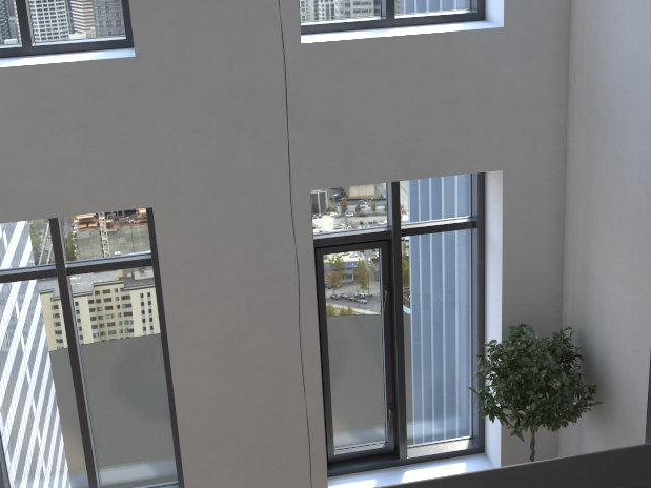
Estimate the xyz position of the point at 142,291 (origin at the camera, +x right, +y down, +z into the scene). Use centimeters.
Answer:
(-127, 33, 651)

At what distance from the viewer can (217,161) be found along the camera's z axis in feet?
19.0

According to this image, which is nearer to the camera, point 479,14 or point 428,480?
point 428,480

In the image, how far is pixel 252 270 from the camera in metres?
6.10

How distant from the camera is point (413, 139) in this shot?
5986mm

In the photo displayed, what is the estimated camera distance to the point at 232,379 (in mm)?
6355

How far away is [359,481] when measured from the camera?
7114mm

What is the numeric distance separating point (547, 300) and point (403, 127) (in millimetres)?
1685

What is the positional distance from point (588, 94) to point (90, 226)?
336 cm

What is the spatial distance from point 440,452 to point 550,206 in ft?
7.18

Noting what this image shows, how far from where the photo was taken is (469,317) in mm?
7060

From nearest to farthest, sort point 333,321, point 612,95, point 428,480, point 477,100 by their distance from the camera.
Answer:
point 428,480, point 612,95, point 477,100, point 333,321

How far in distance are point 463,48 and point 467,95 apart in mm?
302

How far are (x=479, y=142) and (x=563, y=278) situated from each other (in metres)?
1.21

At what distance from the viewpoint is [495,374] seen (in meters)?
6.52

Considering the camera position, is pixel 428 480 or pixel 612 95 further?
pixel 612 95

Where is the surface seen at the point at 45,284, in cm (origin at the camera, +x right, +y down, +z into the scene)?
(-190, 27, 637)

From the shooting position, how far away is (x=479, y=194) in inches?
259

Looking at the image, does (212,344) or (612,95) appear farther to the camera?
(212,344)

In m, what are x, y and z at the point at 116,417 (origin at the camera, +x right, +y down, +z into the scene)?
(-1.51, 1.24, 6.82)

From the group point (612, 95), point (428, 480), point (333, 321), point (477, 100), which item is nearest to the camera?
point (428, 480)

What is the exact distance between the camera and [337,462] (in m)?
7.25

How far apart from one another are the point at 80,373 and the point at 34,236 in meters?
1.02
